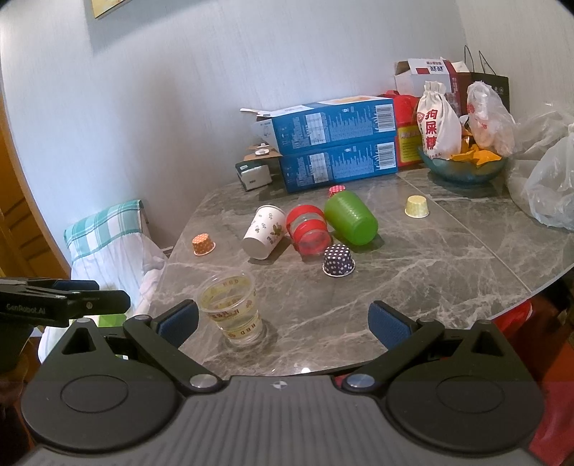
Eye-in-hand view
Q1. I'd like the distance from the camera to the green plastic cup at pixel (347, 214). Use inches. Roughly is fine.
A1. About 17 in.

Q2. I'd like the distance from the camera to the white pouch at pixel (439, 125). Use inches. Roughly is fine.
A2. About 19 in.

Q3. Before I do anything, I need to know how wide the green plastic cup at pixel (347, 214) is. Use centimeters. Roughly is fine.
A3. About 6 cm.

